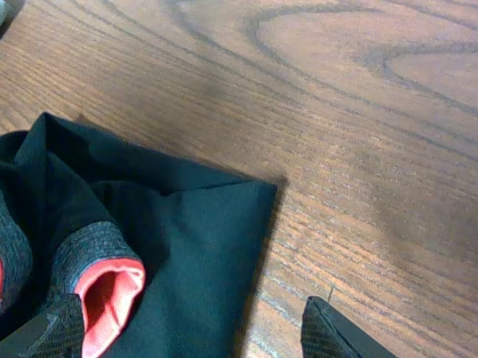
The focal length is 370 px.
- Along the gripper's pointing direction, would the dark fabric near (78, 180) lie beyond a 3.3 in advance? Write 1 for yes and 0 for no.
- 1
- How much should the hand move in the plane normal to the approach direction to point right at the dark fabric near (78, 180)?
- The gripper should go 87 mm left and 38 mm down.
